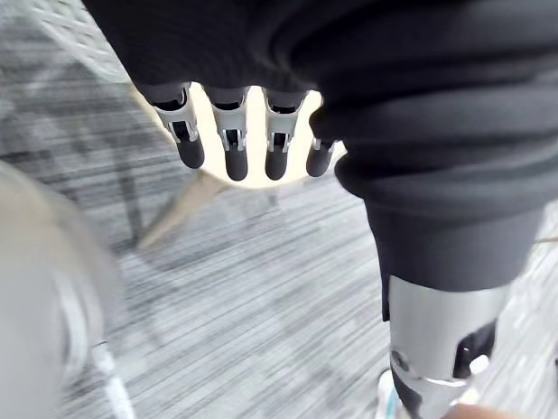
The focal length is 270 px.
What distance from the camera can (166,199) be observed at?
59.0 centimetres

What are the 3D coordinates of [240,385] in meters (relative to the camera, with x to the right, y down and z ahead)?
(-0.082, 0.378, 0.584)

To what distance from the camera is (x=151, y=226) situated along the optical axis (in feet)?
1.849

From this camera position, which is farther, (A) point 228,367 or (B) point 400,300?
(A) point 228,367

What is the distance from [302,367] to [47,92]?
78.8cm

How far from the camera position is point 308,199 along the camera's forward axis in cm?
77.8

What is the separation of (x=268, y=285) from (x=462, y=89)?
0.656 meters

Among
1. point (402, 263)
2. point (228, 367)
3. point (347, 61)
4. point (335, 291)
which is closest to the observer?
point (347, 61)

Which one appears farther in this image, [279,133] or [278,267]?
[278,267]

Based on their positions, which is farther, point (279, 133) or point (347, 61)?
point (279, 133)

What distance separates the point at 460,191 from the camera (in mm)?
56

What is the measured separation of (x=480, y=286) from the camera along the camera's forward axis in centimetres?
6.9

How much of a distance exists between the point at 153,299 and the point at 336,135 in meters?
0.571

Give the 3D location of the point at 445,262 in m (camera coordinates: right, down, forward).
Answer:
(0.042, 0.013, 0.068)

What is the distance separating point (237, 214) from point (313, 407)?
50.8 cm

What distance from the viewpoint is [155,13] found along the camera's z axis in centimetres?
6.5

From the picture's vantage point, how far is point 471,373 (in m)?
0.094

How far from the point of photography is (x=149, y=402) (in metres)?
0.502

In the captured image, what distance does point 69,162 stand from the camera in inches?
20.51

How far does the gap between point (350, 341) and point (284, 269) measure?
0.290 meters

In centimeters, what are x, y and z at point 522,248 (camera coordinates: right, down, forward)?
(5.6, 0.9, 6.1)

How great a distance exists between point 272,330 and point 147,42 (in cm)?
66.0

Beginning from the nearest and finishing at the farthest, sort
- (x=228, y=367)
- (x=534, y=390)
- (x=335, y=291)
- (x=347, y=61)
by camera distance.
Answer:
1. (x=347, y=61)
2. (x=228, y=367)
3. (x=335, y=291)
4. (x=534, y=390)
